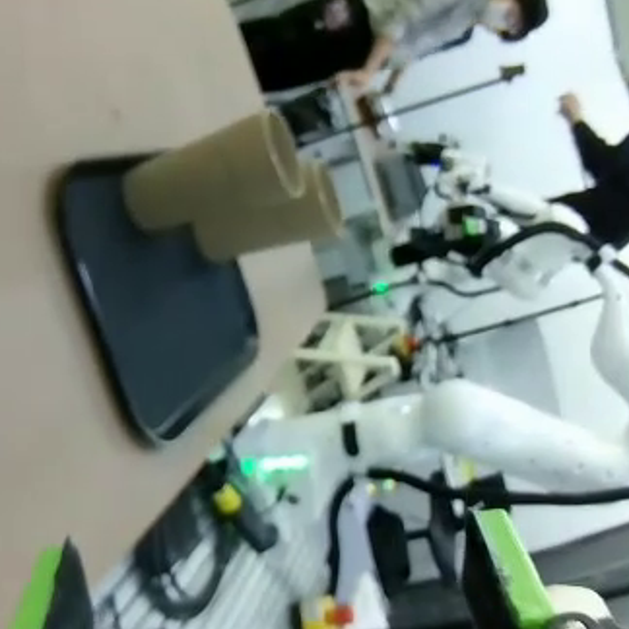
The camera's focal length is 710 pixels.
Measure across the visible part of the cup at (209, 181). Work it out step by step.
Actual span ≈ 17.0 cm
Endpoints: (131, 213), (293, 148)
Apparent span = sqrt((293 - 131)^2 + (213 - 148)^2) = 175 px
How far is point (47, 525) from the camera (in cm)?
45.8
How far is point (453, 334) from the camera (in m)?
2.929
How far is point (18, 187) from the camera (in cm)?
53.4
